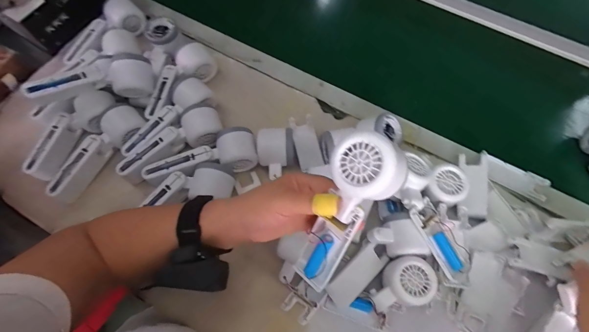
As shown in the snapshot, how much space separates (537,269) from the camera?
15.51 inches

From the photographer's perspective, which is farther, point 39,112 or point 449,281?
point 39,112

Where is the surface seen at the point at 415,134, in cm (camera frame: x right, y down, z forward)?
(20.4, -5.3, 51.7)

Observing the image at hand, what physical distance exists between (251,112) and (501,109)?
1.684 feet

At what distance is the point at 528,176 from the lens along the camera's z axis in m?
0.482

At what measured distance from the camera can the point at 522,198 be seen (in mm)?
465

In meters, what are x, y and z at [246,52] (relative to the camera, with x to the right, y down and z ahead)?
(-0.089, -0.211, 0.568)

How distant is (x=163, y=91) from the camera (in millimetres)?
493

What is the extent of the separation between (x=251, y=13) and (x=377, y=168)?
2.880 ft

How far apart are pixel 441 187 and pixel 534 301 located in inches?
7.40

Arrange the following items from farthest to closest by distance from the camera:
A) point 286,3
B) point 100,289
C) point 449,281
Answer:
point 286,3 → point 449,281 → point 100,289

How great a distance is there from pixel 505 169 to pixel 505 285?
182 mm

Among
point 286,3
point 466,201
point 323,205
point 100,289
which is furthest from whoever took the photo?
point 286,3

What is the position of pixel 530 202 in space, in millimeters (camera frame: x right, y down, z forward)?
(357, 55, 464)

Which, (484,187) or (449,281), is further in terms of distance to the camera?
(484,187)

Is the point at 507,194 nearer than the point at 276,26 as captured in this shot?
Yes

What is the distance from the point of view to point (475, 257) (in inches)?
16.05

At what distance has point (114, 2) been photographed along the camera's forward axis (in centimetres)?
52.9

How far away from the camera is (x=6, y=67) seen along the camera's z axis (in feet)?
1.604

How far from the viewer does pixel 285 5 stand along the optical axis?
101.1 centimetres

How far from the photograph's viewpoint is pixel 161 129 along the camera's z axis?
46.6cm

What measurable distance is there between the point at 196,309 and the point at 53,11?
0.518 metres

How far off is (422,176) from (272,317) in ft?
0.900
